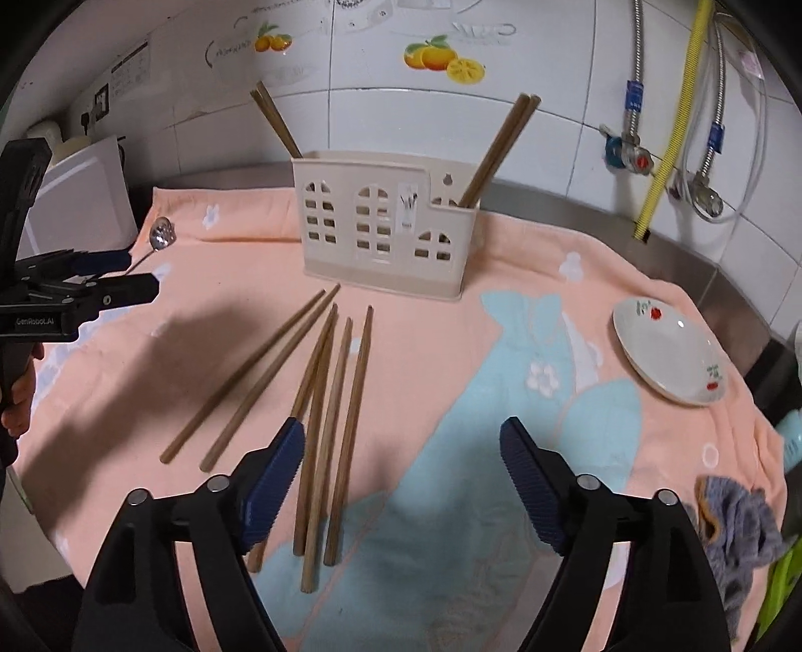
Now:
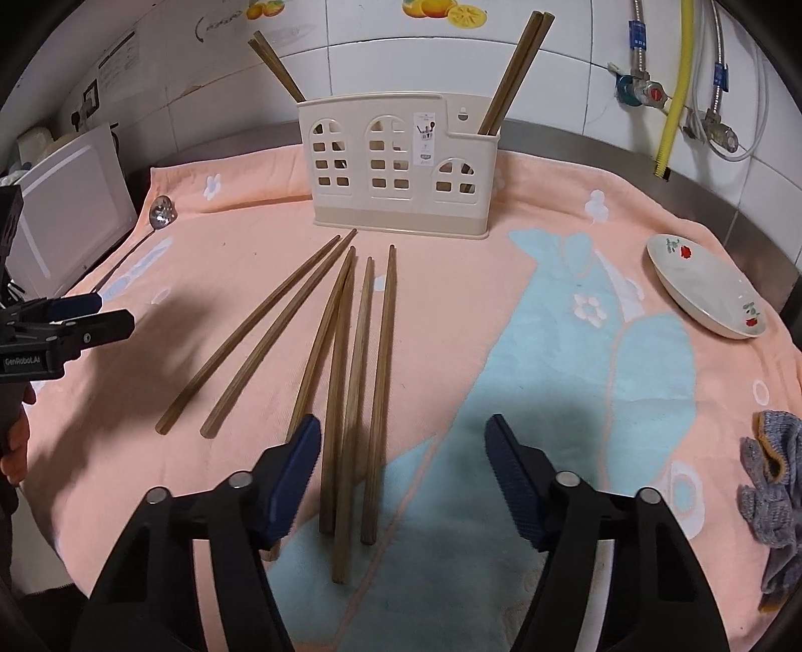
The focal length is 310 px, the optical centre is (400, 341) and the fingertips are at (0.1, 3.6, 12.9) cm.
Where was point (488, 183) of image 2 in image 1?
[463, 251]
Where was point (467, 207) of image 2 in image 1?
[442, 273]
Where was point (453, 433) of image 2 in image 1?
[401, 489]
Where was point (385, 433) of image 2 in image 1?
[347, 482]
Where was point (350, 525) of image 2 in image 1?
[316, 550]
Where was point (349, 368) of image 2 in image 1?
[322, 426]
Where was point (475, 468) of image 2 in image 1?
[419, 517]
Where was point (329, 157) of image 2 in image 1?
[319, 215]
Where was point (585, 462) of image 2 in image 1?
[511, 518]
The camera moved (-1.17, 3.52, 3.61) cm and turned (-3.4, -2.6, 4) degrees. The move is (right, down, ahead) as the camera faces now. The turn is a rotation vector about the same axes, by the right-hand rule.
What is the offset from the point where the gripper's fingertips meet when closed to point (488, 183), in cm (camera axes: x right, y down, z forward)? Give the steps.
In image 1: (463, 251)
Lens distortion: too large to triangulate
Depth by eye ≈ 25.1 cm
Right of the camera ≈ 8.2 cm
Down from the camera ≈ -14.6 cm
From the fingertips = (right, down, depth) - fingertips = (8.2, -14.6, 25.1) - (0.1, 3.6, 12.9) = (8.1, -18.2, 12.2) cm
Would the fingertips close on that exact spot? no
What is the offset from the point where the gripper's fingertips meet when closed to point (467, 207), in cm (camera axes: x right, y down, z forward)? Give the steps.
In image 1: (442, 273)
Lens distortion: too large to triangulate
Depth by eye ≈ 27.1 cm
Right of the camera ≈ 6.5 cm
Down from the camera ≈ -12.7 cm
From the fingertips = (right, down, depth) - fingertips = (6.5, -12.7, 27.1) - (0.1, 3.6, 12.9) = (6.4, -16.3, 14.2) cm
Would the fingertips close on that exact spot? no
